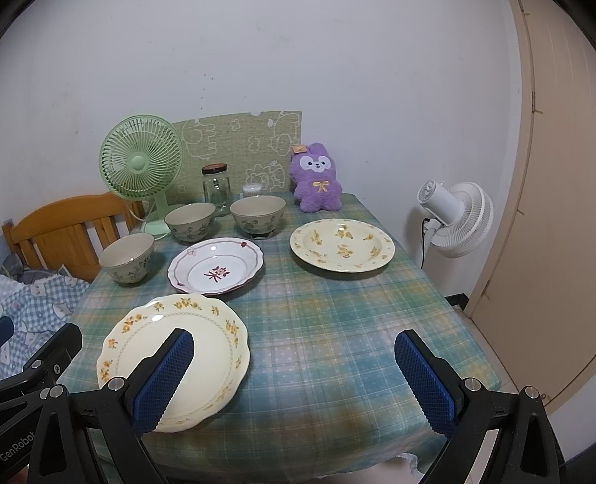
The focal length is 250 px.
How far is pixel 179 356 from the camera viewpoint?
89mm

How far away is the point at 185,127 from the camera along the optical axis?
644 millimetres

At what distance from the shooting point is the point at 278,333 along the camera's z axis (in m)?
0.321

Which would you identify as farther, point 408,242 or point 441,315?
point 408,242

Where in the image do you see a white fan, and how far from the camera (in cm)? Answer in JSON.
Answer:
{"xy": [455, 217], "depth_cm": 70.0}

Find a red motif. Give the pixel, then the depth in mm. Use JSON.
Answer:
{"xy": [214, 275], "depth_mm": 425}

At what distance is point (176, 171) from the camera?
534 mm

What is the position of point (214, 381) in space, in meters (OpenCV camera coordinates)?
(-0.097, 0.160, 0.241)

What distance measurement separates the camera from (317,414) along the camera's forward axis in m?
0.218

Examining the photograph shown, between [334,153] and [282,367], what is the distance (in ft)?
2.212

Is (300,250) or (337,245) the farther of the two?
(337,245)

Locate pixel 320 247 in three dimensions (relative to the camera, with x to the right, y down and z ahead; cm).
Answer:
(4.7, 1.2, 50.5)

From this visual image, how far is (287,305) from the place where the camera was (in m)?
0.371

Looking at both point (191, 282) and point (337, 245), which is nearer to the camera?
point (191, 282)

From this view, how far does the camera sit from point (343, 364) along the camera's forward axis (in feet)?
0.906

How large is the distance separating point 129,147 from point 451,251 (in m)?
0.965

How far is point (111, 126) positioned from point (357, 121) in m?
0.812

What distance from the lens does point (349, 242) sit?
52.4 centimetres

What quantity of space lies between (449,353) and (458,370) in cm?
3.2
